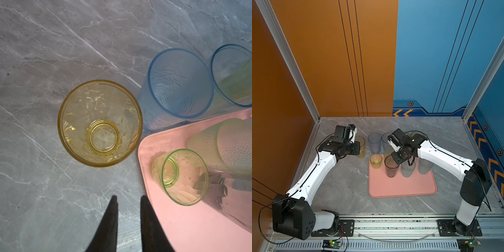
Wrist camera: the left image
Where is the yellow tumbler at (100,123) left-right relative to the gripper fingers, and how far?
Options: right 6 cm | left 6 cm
left 6 cm
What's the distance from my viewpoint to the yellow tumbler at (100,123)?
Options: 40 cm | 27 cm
27 cm
